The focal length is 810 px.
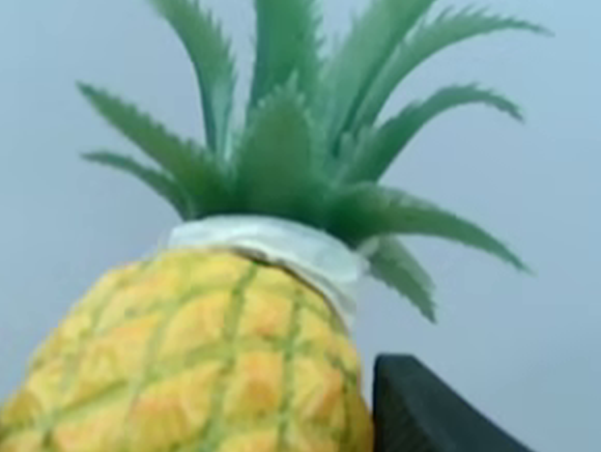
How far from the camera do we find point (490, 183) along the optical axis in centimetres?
29.4

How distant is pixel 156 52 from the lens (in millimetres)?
307

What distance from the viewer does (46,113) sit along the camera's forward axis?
0.33 meters

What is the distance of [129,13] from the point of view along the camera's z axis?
0.998 feet

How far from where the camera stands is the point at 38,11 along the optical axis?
31.4cm

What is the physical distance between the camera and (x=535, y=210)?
0.962 feet

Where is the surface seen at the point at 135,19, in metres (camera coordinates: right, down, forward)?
(-0.064, -0.080, 0.305)

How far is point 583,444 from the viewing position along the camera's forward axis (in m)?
0.33

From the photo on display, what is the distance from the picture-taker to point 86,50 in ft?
1.03

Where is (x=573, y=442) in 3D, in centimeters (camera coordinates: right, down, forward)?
(10.8, 8.5, 32.9)

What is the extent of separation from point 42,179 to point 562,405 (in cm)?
23.2

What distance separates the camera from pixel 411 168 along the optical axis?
299mm

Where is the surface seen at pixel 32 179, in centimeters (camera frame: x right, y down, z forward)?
(-11.7, -2.0, 34.3)
